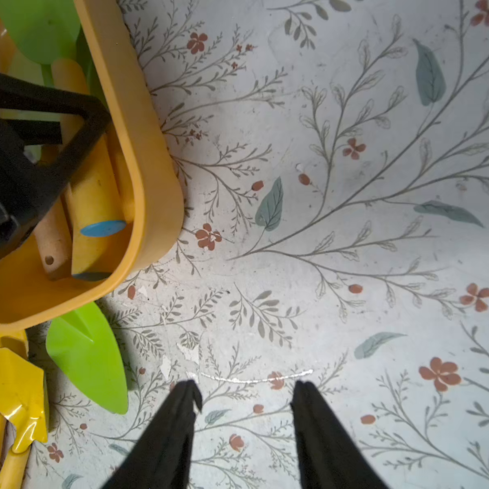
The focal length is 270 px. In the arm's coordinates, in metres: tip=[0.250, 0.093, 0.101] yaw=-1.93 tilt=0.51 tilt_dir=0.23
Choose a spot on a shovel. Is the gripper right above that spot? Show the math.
Shovel: at (83, 350)
Where the gripper would land: (290, 313)
Offset right in the picture ≈ -0.178 m
Offset up in the picture ≈ -0.047 m
Picture right, in the arm's axes = (cos(yaw), sin(yaw)) = (cos(-1.93), sin(-1.93)) = (-0.352, -0.936)
Picture up, in the arm's axes = (-sin(yaw), cos(yaw)) = (0.936, -0.352)
Move = offset right × picture right + offset up × picture up = -0.178 × (-0.352, -0.936) + (-0.047) × (0.936, -0.352) = (0.019, 0.183) m
Goal = tip + move = (0.250, 0.093) + (0.019, 0.183) = (0.269, 0.276) m
Distance to move = √(0.019² + 0.183²) = 0.184 m
Lined up (within 0.02 m)? 0.184 ≥ 0.02, so no
